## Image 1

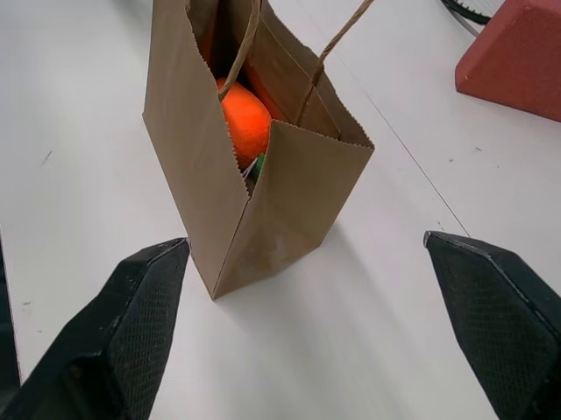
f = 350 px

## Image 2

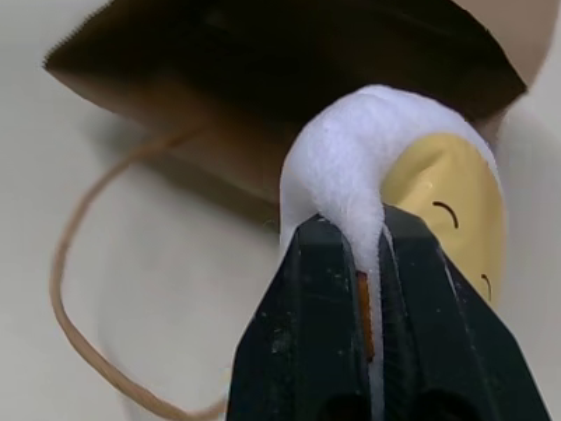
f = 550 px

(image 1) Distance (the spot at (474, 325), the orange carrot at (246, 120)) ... 20.3 cm
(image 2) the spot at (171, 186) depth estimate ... 25.3 cm
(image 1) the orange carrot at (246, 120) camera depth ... 24.8 cm
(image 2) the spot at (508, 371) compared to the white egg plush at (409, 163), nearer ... the spot at (508, 371)
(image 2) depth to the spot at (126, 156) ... 25.9 cm
